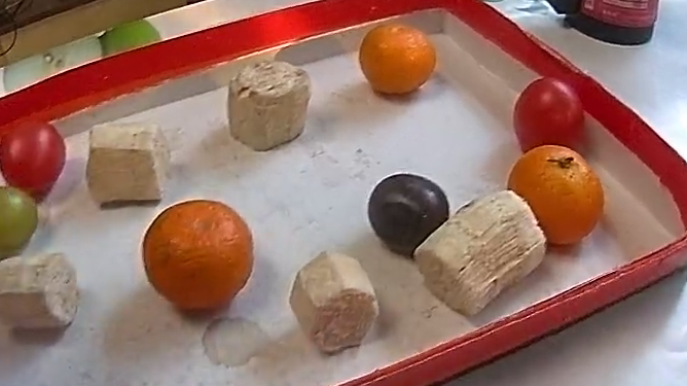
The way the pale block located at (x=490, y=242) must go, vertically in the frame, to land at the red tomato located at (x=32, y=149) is up.
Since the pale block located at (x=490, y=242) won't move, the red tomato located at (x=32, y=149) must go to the right in the image to meet it.
